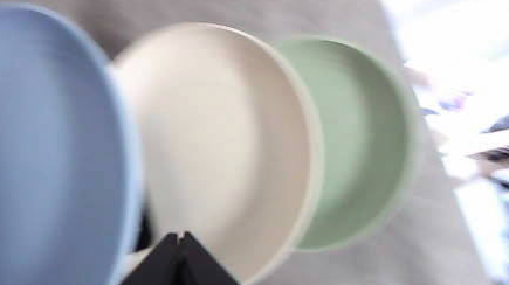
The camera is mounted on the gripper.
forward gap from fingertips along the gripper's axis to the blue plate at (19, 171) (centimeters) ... 18.5
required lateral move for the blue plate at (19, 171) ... left
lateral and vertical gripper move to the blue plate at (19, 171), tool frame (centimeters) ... left by 9.6, down by 5.5
